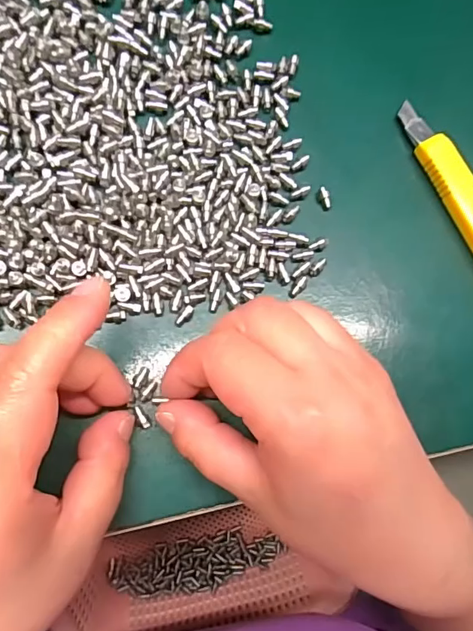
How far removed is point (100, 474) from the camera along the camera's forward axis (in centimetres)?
17.7

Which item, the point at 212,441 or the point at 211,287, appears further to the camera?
the point at 211,287

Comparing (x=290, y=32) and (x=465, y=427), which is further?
(x=290, y=32)

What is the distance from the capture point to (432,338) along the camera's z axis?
229 millimetres

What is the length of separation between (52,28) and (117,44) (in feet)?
0.096

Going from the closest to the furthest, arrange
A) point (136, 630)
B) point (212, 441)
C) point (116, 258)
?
point (212, 441), point (116, 258), point (136, 630)

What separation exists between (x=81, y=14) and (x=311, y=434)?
0.711 ft

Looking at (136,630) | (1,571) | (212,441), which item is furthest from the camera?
(136,630)

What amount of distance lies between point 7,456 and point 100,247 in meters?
0.102

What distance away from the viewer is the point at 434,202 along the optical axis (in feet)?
0.796

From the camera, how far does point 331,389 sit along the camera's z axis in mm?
158

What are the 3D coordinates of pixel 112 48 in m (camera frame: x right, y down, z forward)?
(-0.056, -0.120, 0.234)

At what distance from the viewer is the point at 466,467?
1230mm

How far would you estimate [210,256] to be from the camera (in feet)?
0.720

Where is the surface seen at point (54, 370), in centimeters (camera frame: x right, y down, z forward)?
(-5.6, 1.7, 14.8)

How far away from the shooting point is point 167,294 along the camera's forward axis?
214mm

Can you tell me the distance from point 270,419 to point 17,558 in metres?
0.090

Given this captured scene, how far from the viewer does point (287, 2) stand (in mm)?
256

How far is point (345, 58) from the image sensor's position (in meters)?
0.254

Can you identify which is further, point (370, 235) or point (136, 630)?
point (136, 630)

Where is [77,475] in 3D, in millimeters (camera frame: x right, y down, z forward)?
(-60, 61, 176)

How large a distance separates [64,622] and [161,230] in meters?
0.287

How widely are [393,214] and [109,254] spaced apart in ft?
0.451
